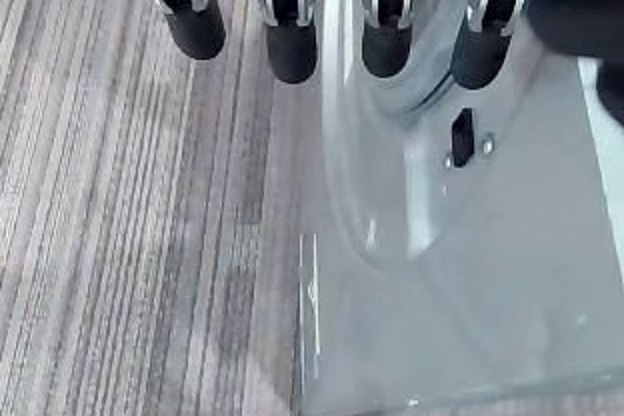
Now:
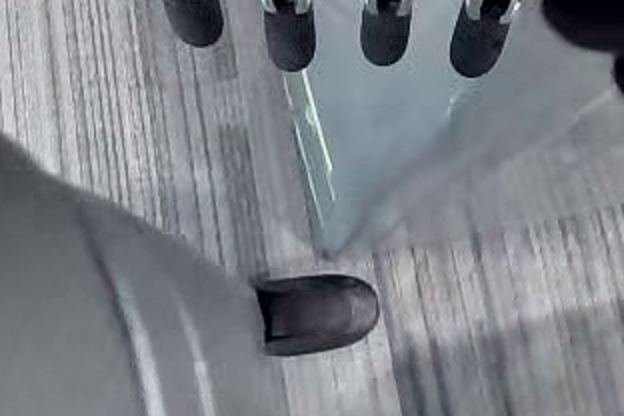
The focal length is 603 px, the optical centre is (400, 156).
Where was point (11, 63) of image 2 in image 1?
[58, 168]
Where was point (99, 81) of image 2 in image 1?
[132, 202]
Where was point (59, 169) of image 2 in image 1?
[70, 278]
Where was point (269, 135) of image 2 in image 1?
[274, 283]
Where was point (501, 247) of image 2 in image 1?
out of view
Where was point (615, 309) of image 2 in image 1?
out of view
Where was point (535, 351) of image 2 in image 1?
out of view
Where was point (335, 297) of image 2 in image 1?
out of view
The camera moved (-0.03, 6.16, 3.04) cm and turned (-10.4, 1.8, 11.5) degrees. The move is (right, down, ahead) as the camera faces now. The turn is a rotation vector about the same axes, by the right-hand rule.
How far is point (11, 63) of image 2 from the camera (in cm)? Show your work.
Match in image 1: (58, 168)
Lens distortion: small
Without the rotation = (58, 168) rotated by (10.4, -1.8, -11.5) degrees = (30, 130)
Shift in y = 130 - 63 = 67 px
Pixels from centre = 130 - 156 = -26 px
Depth = (focal length * move down - pixels from centre * move ahead) / shift = (603 * 6.16 - (-26) * 3.04) / 67 = (3714.48 - (-79.04)) / 67 = 3793.52 / 67 = 56.6 cm
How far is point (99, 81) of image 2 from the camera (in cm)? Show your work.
Match in image 1: (132, 202)
Lens distortion: small
Without the rotation = (132, 202) rotated by (10.4, -1.8, -11.5) degrees = (114, 148)
Shift in y = 148 - 81 = 67 px
Pixels from centre = 148 - 156 = -8 px
Depth = (focal length * move down - pixels from centre * move ahead) / shift = (603 * 6.16 - (-8) * 3.04) / 67 = (3714.48 - (-24.32)) / 67 = 3738.8 / 67 = 55.8 cm
